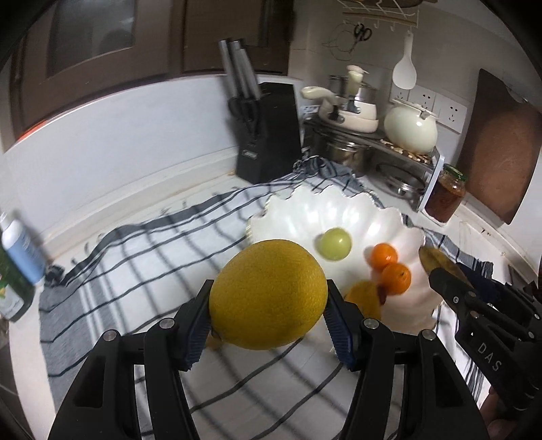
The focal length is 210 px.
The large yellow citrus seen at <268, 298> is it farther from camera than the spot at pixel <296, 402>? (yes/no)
no
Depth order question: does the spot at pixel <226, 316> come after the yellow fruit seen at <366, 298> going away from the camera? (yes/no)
no
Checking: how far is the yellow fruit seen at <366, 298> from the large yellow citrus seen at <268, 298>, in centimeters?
about 18.7 centimeters
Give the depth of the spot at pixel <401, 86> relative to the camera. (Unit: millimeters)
about 366 millimeters
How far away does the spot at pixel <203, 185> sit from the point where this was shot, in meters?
about 0.460 meters
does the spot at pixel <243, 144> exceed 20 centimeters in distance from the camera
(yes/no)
yes
